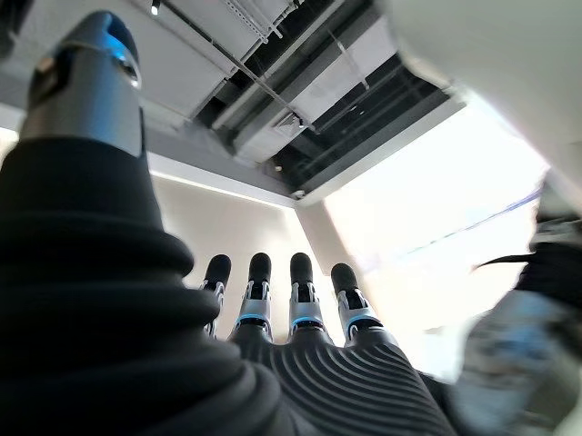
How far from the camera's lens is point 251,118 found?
10.869ft

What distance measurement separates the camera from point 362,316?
0.350 feet

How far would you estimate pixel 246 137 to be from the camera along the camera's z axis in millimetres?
3275
